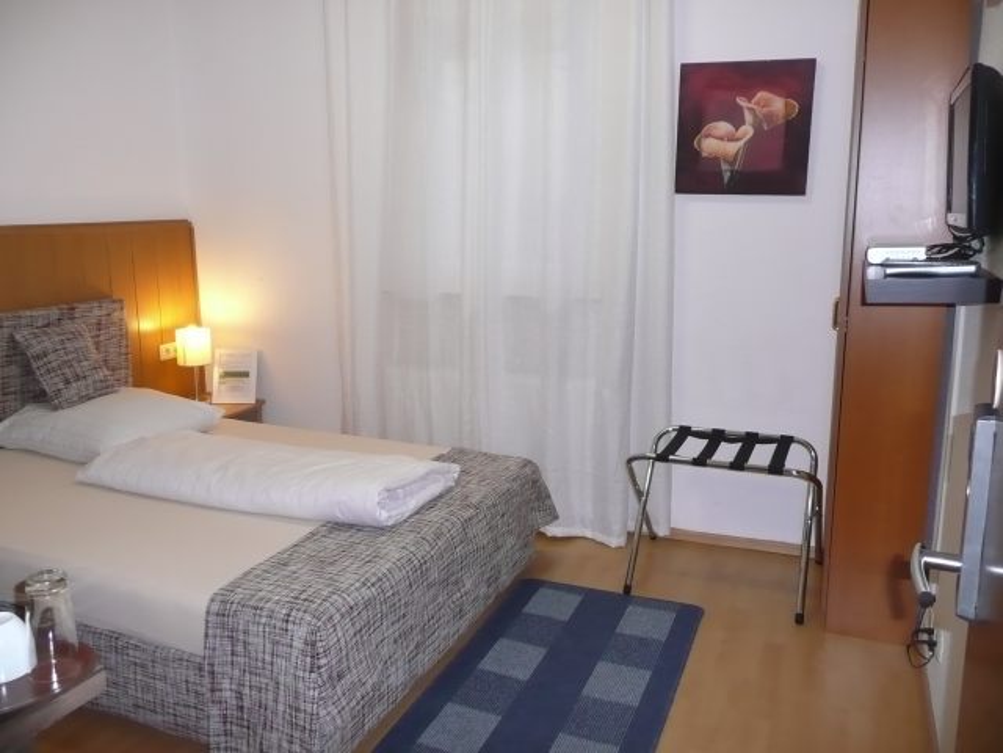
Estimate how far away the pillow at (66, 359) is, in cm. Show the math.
Opposite edges: (46, 326), (86, 402)
True size ≈ 36.3 cm
Size in the image = √((86 - 46)² + (402 - 326)²) = 86 px
Focal length ≈ 810 px
Depth = focal length × true size / size in the image = 810 × 36.3 / 86 = 341.9 cm
